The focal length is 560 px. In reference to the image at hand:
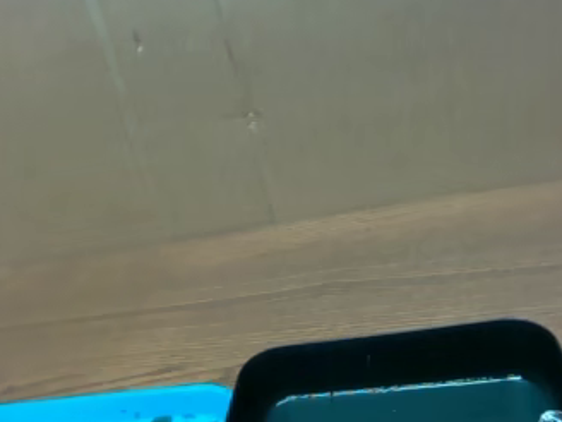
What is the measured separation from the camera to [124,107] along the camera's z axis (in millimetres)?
645

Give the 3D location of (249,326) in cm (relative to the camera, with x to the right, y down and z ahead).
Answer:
(-2.7, 10.0, 47.4)

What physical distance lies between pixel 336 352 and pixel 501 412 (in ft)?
0.333

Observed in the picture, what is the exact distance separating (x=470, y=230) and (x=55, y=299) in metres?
0.455

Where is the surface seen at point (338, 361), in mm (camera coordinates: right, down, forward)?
(37, 97, 357)

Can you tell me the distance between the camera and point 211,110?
0.628 m

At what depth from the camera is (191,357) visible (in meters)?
0.452

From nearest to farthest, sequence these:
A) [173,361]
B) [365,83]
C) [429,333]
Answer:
1. [429,333]
2. [173,361]
3. [365,83]

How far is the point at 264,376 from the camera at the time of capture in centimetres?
35.9

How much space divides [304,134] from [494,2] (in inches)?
8.88

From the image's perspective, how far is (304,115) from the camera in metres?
0.614

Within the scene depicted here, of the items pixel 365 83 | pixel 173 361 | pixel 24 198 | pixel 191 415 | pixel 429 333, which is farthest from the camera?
pixel 24 198

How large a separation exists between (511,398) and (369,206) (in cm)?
34.2

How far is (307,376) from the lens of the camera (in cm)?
36.3

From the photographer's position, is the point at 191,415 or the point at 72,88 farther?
the point at 72,88

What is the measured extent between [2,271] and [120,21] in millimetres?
386

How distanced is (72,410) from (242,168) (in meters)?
0.334

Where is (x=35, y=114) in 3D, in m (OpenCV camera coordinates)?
(-0.298, -0.117, 0.667)

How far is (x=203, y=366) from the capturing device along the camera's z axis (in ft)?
1.429

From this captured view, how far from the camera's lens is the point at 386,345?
34.9cm

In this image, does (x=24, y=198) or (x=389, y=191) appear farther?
(x=24, y=198)

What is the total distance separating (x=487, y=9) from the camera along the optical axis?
1.792 feet
